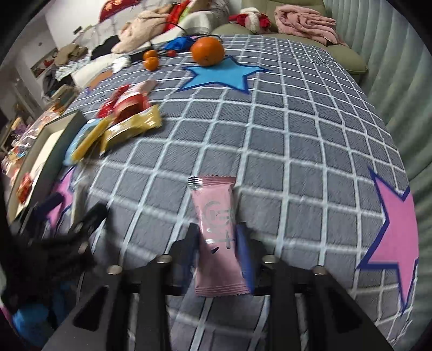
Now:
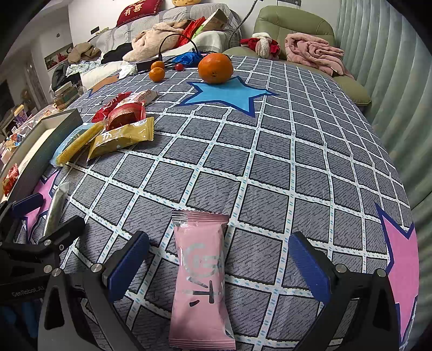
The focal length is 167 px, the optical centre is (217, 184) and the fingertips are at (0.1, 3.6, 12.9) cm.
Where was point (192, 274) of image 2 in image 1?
[211, 226]
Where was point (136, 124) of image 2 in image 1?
[142, 113]
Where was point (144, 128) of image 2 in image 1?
[150, 116]
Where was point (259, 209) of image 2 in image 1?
[260, 173]
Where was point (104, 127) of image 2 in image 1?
[112, 120]
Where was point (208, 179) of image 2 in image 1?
[214, 153]
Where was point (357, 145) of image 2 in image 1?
[349, 113]
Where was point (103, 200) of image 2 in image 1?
[123, 184]
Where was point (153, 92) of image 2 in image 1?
[152, 82]
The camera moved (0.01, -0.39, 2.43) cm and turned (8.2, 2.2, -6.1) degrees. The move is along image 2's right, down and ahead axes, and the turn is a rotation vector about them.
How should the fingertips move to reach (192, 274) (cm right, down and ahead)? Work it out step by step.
In image 1: (211, 226)
Lens distortion: too large to triangulate
Estimated depth ≈ 8.7 cm
Right of the camera ≈ -1.5 cm
Down from the camera ≈ 5.2 cm
From the fingertips = (right, down, depth) − fingertips = (-1.5, 5.2, 8.7) − (0.1, 3.6, 12.9) = (-1.6, 1.6, -4.2) cm
If I closed now, would that point be between the fingertips? maybe
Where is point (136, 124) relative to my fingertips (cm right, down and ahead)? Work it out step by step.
In image 1: (142, 113)
Lens distortion: too large to triangulate
Estimated depth ≈ 17.0 cm
Right of the camera ≈ -9.6 cm
Down from the camera ≈ -7.1 cm
From the fingertips = (right, down, depth) − fingertips = (-9.6, -7.1, 17.0) − (0.1, 3.6, 12.9) = (-9.7, -10.7, 4.1) cm
If I closed now, would that point be between the fingertips? no
